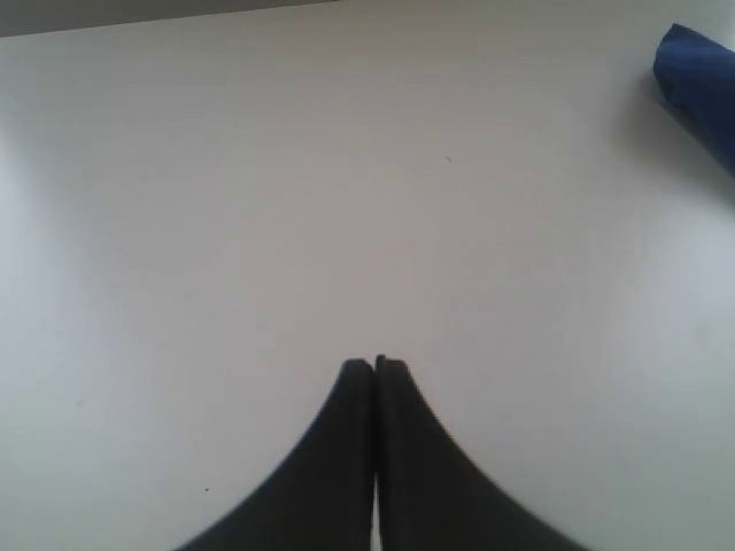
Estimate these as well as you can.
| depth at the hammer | can't see any hammer |
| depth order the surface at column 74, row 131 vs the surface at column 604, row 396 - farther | the surface at column 74, row 131 |
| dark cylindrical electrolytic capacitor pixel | not in the image |
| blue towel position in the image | column 698, row 78 |
